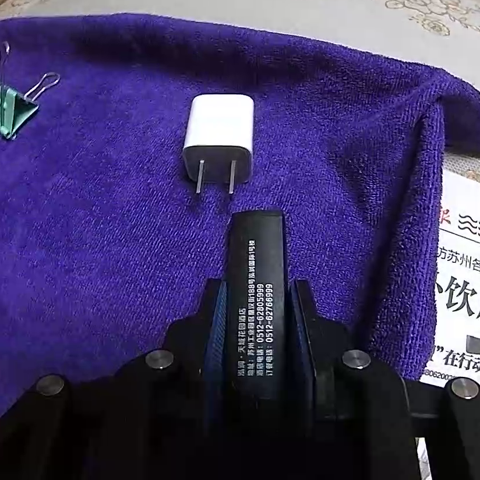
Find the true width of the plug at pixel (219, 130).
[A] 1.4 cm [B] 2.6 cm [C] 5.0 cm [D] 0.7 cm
[B] 2.6 cm

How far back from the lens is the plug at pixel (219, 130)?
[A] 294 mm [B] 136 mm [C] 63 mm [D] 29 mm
[B] 136 mm

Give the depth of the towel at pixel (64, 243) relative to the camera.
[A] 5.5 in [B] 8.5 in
[A] 5.5 in

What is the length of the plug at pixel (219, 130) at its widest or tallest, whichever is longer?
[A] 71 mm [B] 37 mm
[B] 37 mm

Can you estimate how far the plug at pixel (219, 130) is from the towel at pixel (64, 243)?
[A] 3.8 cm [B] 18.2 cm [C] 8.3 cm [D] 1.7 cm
[C] 8.3 cm

